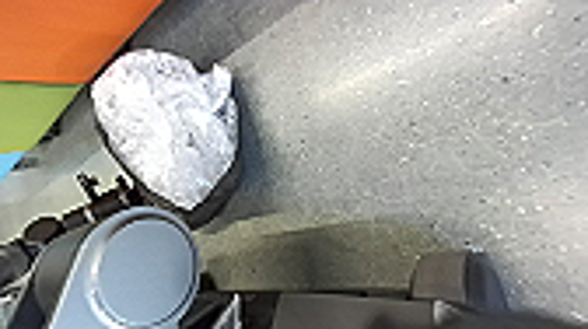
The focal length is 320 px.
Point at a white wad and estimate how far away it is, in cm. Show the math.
Location: (166, 131)
Opposite edges: (119, 59), (225, 165)
Span in pixels = √((225 − 119)² + (165 − 59)²) = 150 px
Real span ≈ 24.5 cm
Depth = focal length × real span / span in pixels = 320 × 24.5 / 150 = 52.3 cm
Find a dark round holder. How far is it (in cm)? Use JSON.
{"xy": [215, 204], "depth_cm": 59.0}
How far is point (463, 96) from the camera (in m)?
0.39
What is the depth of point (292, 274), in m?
0.59
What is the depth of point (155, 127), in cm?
51.3
